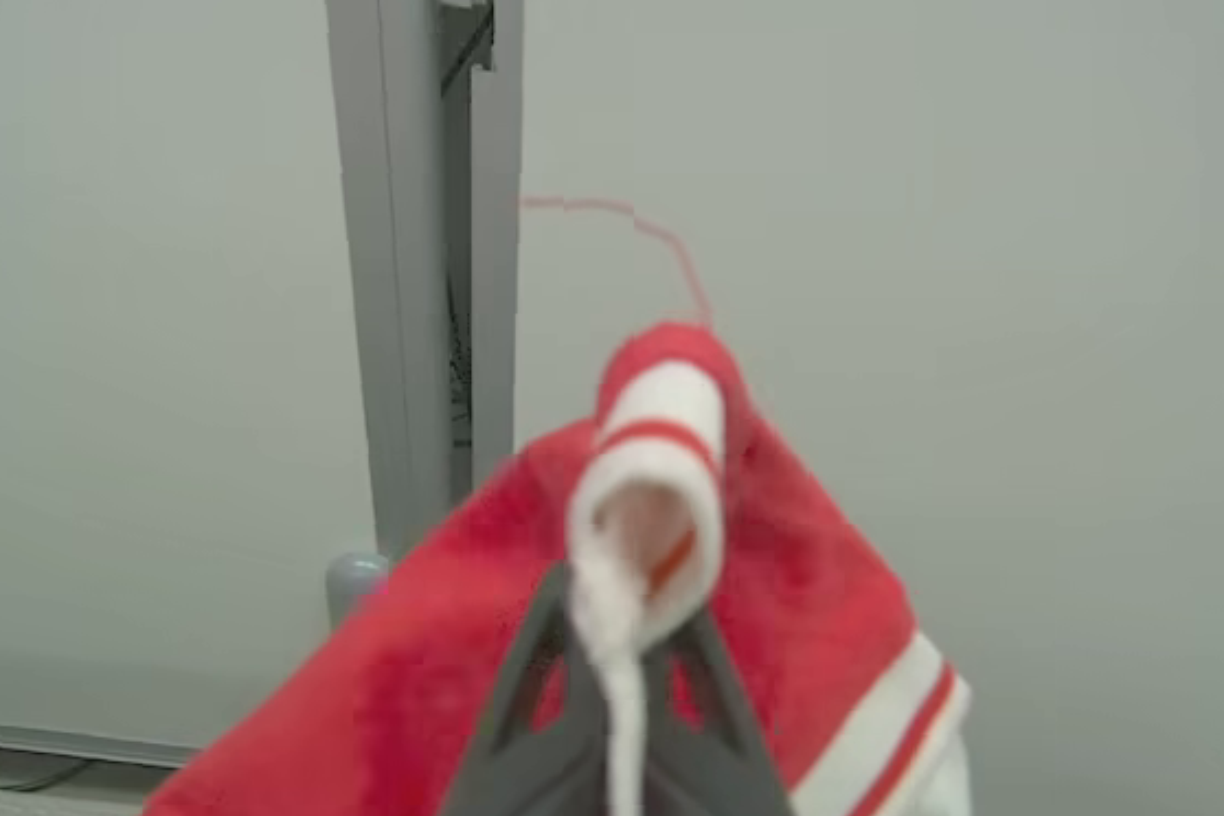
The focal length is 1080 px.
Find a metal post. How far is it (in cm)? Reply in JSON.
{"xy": [415, 194], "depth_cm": 39.4}
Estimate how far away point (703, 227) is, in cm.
38.3
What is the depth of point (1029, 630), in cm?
47.7
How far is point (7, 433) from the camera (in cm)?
46.4
